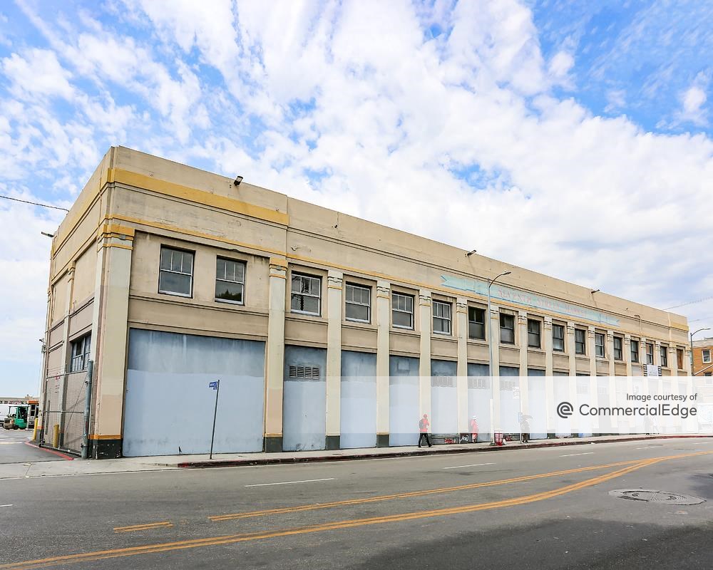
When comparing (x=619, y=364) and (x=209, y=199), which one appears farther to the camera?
(x=619, y=364)

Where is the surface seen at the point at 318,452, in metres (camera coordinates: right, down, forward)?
(-1.53, 6.73, 24.33)

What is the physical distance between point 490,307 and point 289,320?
47.7 feet

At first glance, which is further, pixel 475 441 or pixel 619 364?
pixel 619 364

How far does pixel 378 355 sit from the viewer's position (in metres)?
28.3

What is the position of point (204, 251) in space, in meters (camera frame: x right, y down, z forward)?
(-5.80, -1.29, 23.11)

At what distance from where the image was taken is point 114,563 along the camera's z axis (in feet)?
21.8

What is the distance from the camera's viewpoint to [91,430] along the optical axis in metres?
19.8

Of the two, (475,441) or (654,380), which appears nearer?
(475,441)

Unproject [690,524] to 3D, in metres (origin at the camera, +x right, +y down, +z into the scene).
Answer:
(5.20, 3.74, 9.45)

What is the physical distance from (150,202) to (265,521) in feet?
50.8

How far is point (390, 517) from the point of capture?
952 cm

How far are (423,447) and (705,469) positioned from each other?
40.3ft

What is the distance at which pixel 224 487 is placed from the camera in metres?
13.1

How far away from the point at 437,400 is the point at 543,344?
11516 millimetres

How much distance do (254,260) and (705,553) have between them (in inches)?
759

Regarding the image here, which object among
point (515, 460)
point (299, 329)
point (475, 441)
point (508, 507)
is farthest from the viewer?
point (475, 441)

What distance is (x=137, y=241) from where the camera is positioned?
2147 cm

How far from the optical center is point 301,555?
7117 millimetres

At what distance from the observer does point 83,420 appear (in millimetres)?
20375

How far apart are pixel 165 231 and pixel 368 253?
10.1 m

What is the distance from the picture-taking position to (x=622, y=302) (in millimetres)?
48344

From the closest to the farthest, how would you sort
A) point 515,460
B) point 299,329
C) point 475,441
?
point 515,460 → point 299,329 → point 475,441
